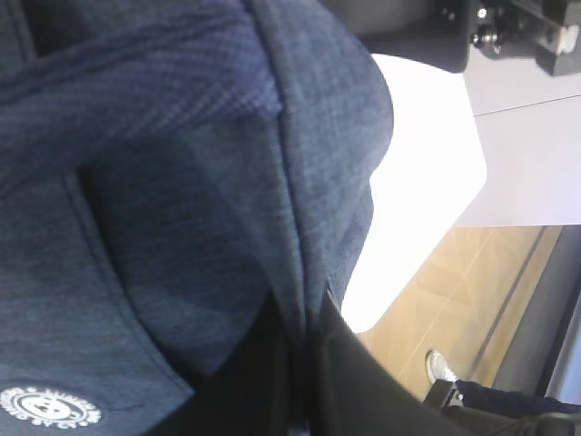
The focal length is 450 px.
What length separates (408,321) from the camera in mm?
1849

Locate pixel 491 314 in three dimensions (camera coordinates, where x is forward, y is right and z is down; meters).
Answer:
(2.376, 1.060, 0.588)

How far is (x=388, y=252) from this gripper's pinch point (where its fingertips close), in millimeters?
423

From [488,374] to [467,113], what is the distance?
2.033 m

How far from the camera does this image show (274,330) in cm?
9.3

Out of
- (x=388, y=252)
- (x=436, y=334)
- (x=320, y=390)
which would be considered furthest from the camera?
(x=436, y=334)

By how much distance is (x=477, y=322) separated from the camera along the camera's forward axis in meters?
2.272

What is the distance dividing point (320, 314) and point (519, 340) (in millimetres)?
2722

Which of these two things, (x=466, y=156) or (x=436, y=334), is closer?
(x=466, y=156)

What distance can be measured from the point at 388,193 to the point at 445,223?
137 millimetres

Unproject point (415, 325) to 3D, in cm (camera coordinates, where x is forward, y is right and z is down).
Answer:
(188.2, 52.3, 51.3)

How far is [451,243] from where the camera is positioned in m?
2.142

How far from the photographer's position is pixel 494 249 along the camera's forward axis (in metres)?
2.442

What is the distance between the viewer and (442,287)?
2060 mm

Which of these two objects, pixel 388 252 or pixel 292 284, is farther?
pixel 388 252

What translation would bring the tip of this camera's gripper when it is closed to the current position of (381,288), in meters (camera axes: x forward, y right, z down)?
(0.394, 0.102, 0.062)

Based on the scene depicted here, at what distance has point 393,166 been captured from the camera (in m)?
0.546

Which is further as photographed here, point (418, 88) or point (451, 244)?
point (451, 244)

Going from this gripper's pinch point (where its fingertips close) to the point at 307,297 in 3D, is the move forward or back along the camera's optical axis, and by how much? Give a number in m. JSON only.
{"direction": "back", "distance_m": 0.026}

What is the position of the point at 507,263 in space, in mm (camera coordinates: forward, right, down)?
(2548, 1230, 343)

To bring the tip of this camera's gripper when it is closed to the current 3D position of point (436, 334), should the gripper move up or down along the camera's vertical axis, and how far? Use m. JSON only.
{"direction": "down", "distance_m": 0.546}

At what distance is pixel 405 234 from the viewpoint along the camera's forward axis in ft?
1.817

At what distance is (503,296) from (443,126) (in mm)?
2171

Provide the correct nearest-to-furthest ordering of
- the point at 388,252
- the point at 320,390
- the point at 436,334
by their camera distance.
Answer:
the point at 320,390 → the point at 388,252 → the point at 436,334

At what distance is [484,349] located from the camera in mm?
2277

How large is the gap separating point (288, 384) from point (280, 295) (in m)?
0.018

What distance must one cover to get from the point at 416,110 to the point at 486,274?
2.043 meters
